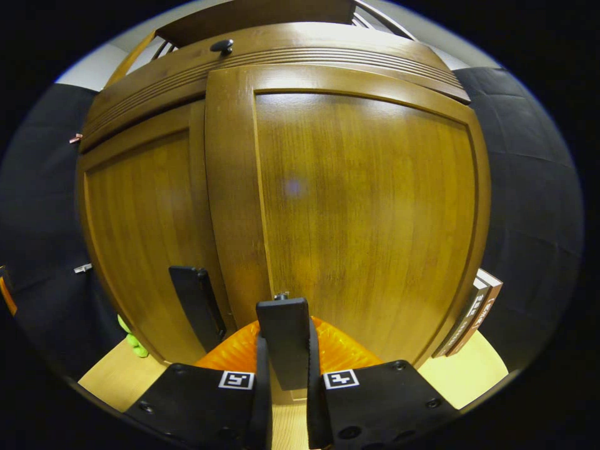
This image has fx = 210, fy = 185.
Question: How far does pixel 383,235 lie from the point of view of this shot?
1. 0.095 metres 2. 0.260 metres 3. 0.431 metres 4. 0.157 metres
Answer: 4.

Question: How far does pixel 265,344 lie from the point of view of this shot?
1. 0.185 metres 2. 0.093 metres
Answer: 2.

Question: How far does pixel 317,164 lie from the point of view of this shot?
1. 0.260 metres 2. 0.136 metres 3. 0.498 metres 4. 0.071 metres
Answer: 2.

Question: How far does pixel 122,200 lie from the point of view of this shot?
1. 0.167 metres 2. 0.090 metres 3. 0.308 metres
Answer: 1.

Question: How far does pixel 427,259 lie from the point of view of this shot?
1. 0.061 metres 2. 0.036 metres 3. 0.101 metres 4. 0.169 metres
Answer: 4.

